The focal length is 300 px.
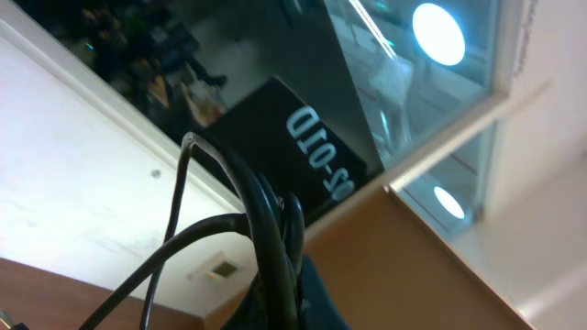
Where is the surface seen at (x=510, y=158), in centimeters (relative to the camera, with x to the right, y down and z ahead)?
(98.3, -3.4, 133.9)

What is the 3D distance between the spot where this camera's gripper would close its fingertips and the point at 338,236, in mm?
942

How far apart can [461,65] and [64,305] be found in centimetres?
121.4

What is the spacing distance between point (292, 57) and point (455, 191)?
4.492 ft

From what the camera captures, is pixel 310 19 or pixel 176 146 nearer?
pixel 310 19

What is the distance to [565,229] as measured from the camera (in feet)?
5.381

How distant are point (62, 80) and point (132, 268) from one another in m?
0.493

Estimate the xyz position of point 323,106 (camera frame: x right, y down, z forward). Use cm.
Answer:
(7.5, -15.1, 76.8)

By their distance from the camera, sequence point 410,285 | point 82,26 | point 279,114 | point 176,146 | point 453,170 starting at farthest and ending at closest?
point 453,170
point 410,285
point 279,114
point 176,146
point 82,26

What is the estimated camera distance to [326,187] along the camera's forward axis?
98.1 cm

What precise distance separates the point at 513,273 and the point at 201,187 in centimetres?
180.2

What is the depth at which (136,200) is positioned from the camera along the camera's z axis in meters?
0.638

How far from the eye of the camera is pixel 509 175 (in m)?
1.462

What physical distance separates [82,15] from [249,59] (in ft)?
0.929

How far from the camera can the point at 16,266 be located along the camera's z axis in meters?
0.596

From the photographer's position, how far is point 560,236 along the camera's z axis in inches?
64.35

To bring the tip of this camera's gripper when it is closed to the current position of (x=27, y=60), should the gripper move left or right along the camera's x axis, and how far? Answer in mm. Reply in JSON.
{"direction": "left", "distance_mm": 383}

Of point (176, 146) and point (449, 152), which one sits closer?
point (176, 146)

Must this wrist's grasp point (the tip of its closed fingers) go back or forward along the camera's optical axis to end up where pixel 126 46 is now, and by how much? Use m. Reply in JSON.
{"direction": "forward", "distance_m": 0.412}

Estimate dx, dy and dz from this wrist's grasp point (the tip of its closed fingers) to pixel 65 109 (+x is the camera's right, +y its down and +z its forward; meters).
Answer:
(-0.372, -0.125, 0.386)

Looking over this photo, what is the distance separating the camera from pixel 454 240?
183.7cm

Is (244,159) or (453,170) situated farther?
(453,170)

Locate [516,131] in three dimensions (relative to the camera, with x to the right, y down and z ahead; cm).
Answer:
(91.3, -14.0, 120.8)

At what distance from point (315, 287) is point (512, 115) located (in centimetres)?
133.8

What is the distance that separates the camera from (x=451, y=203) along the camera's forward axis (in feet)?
5.679

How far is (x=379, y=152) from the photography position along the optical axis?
98.3 centimetres

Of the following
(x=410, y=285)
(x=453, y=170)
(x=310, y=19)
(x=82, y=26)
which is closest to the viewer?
(x=82, y=26)
